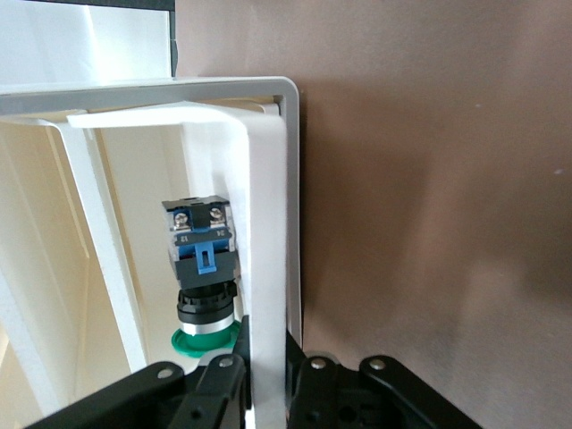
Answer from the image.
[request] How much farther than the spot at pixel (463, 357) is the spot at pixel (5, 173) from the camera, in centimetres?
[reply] 10.2 cm
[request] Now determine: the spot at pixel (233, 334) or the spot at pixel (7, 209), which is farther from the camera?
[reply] The spot at pixel (7, 209)
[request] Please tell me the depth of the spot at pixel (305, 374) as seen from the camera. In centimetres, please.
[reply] 11.0 cm
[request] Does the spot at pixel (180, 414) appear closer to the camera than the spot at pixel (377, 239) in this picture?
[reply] Yes
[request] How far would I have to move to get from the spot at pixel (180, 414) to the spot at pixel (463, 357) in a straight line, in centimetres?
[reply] 14.7 cm
